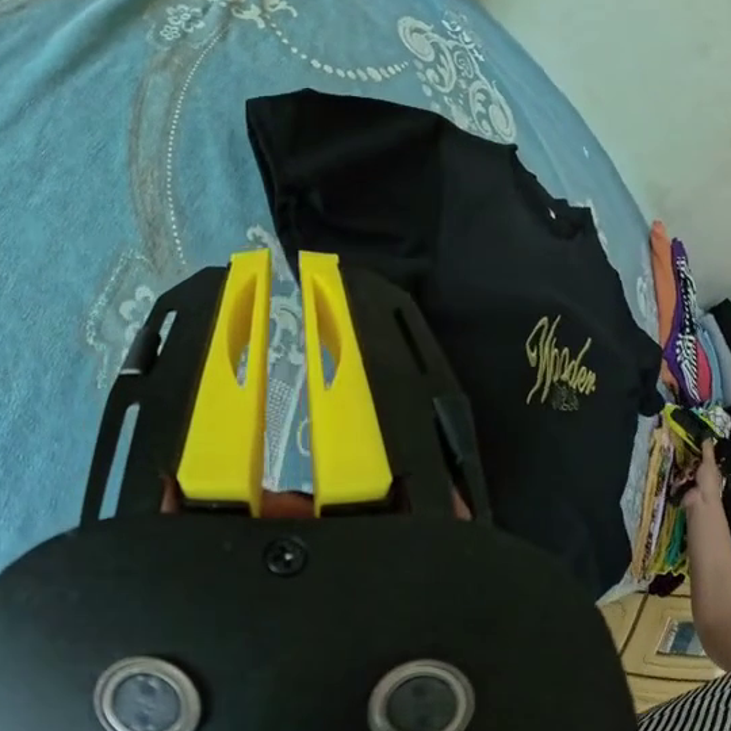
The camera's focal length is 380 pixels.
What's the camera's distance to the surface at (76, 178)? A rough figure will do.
8 inches.
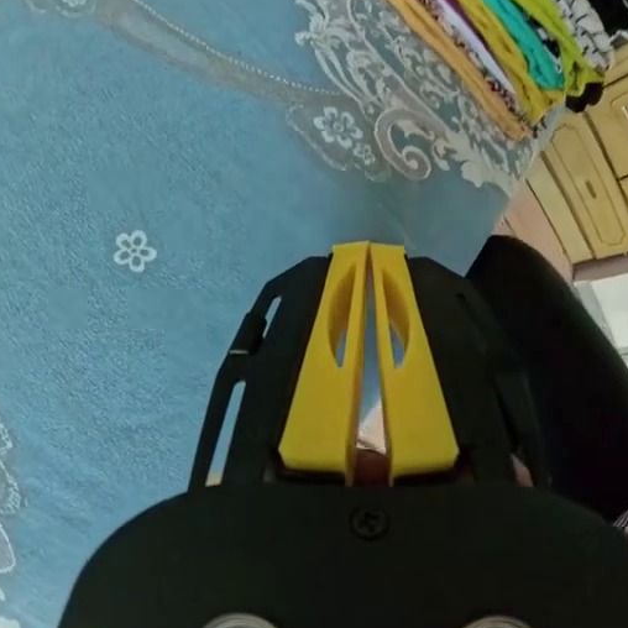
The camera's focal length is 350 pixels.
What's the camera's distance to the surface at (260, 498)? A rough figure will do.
2 inches.
